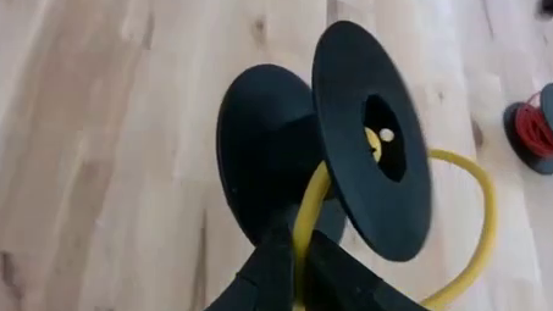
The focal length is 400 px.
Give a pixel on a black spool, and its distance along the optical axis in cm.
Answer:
[357, 151], 9.7 cm

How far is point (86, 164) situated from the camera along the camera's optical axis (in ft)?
0.622

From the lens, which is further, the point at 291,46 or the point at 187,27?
the point at 291,46

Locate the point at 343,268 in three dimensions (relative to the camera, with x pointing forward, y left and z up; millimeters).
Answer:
(79, -13, -23)

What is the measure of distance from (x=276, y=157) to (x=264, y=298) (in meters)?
0.056

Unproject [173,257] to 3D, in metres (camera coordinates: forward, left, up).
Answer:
(0.188, 0.050, -0.050)

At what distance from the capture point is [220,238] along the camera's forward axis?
0.661 feet

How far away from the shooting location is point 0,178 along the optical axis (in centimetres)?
17.2

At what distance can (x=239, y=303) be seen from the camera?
6.3 centimetres

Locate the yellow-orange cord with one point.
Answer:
(490, 223)

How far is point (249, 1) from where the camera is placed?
278 millimetres

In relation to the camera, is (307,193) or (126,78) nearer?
(307,193)

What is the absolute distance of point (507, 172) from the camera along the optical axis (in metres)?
0.314

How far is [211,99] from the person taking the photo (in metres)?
0.234

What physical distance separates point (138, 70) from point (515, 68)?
13.36 inches

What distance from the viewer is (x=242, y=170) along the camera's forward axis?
0.112 metres

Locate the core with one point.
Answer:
(298, 204)

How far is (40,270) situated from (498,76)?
378 mm

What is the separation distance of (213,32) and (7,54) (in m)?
0.115

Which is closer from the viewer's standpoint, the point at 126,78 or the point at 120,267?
the point at 120,267
